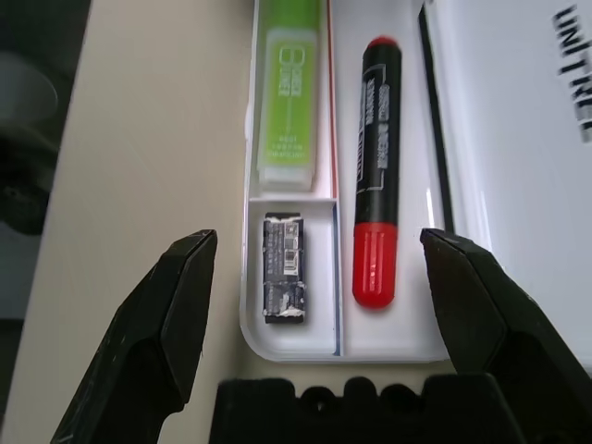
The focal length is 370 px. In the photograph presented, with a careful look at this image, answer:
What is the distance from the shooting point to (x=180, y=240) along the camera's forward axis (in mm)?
111

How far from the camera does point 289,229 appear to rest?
14.4cm

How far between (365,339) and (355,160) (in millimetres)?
75

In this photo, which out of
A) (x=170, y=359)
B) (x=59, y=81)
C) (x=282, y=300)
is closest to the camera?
(x=170, y=359)

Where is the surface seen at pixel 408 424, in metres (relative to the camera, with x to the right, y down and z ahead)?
(0.018, 0.031, 0.056)

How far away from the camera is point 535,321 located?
0.251ft

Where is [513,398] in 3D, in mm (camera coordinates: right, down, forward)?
(49, 38, 78)

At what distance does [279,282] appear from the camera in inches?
5.42

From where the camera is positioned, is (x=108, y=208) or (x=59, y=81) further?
(x=59, y=81)

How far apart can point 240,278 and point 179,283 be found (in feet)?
0.198

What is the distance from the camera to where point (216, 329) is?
14.4 centimetres

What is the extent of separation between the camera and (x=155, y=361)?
0.079 m

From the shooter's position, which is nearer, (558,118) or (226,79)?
(558,118)

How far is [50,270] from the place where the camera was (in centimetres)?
15.1

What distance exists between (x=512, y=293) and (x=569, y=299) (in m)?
0.044

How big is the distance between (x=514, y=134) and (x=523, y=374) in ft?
0.314

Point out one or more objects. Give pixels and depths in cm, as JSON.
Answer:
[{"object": "green stick", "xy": [289, 92], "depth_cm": 16.0}]

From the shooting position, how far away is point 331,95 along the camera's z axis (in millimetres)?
165
